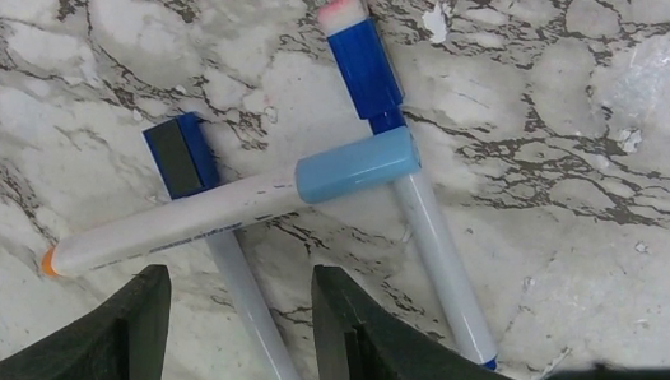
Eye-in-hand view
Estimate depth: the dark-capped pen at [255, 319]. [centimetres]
Approximately 17.2 cm.
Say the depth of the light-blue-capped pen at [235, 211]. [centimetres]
The depth is 14.8 cm.
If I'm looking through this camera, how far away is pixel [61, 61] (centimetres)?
Estimated at 16.6 cm.
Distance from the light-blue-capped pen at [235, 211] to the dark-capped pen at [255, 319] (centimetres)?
About 4.3 cm, straight-line.
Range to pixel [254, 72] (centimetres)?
Approximately 15.7 cm.
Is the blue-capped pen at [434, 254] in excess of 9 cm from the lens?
yes
